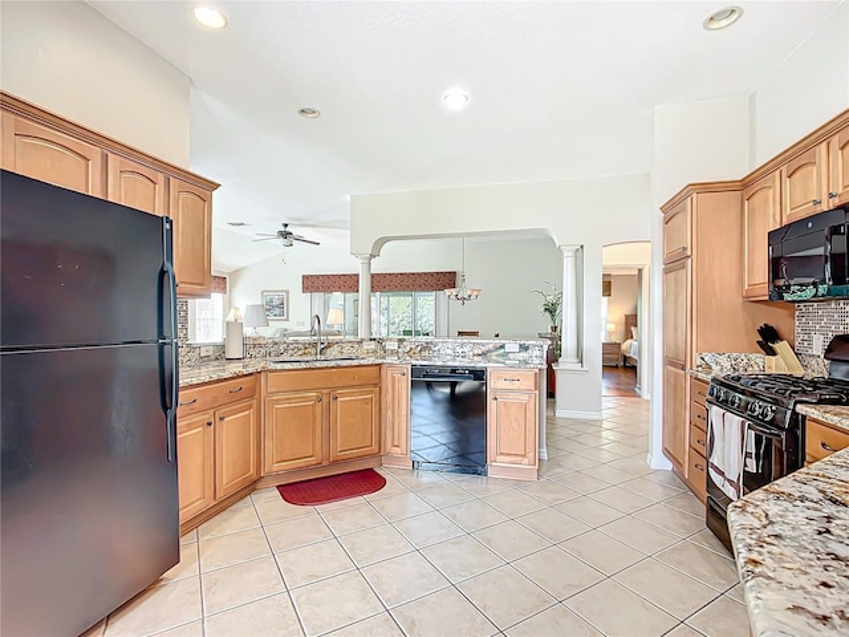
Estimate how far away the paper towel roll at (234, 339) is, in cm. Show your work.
Endpoints: (234, 320), (234, 360)
Real size ~ 31.9 cm
Apparent size = 360 - 320 = 40 px
Focal length ~ 420 px
Depth = focal length * real size / apparent size = 420 * 31.9 / 40 = 334.9 cm
